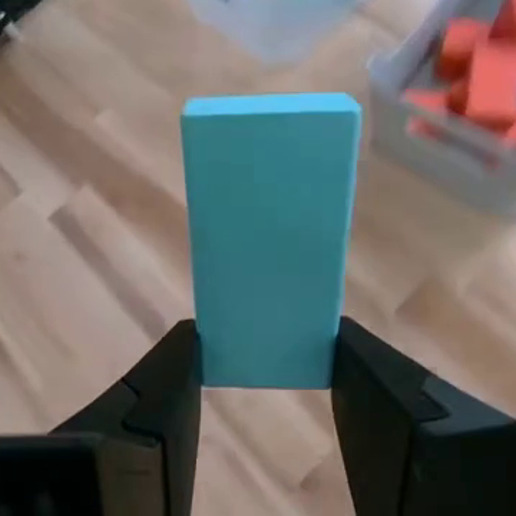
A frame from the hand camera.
**Edge to edge, how wide is the blue block?**
2.9 centimetres

**Measure the blue block for me, longest side.**
6.0 centimetres

**Quick one: depth of the blue block?**
8.0 centimetres

